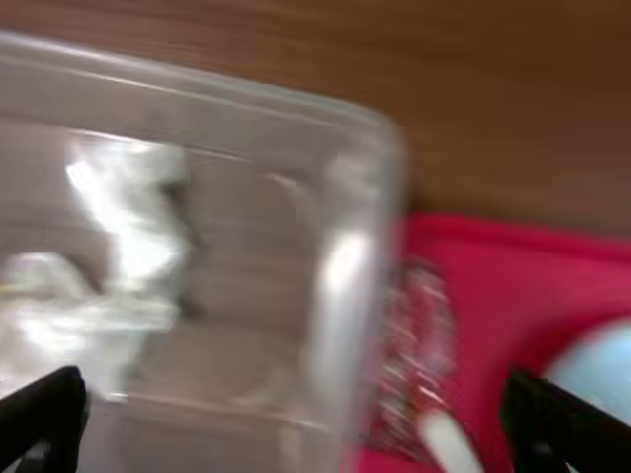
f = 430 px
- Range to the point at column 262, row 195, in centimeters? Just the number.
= 27.0
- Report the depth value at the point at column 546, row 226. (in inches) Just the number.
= 11.3
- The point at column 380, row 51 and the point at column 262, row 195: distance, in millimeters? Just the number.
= 122
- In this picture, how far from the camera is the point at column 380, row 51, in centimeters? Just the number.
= 28.1
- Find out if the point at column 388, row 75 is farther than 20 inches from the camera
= nope
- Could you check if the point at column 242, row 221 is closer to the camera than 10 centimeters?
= nope
